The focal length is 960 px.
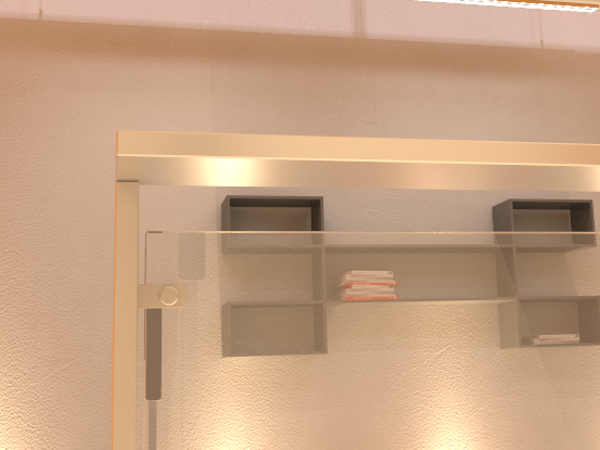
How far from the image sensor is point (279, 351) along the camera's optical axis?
1287 millimetres

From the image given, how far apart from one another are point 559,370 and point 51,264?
12.6ft

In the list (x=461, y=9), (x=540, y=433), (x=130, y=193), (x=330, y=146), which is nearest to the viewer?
(x=330, y=146)

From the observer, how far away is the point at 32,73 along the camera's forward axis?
497 cm

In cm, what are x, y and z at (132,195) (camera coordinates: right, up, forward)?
(-21, 4, 124)

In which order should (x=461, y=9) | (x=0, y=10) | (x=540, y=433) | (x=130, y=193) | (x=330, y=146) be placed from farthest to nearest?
(x=461, y=9) > (x=0, y=10) > (x=540, y=433) > (x=130, y=193) > (x=330, y=146)

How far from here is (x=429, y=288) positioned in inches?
52.7

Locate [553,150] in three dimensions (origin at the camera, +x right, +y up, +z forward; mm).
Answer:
(325, 96, 1209)

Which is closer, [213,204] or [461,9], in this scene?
[213,204]

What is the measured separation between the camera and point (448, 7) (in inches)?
215

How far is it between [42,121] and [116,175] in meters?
3.90

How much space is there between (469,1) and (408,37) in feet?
1.97

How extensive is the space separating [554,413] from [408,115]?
4.08 metres

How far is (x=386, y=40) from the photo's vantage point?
211 inches

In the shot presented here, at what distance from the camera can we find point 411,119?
532 centimetres

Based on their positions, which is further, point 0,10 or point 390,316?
point 0,10

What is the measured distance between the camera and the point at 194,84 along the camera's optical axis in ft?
16.8

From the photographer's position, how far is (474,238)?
136 centimetres

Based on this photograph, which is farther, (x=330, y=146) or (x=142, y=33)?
(x=142, y=33)

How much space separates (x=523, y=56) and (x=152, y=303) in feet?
15.2

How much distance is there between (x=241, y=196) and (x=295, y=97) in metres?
0.73

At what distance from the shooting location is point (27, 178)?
16.0 feet

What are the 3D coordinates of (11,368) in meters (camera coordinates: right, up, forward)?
(-1.37, -0.68, 4.74)
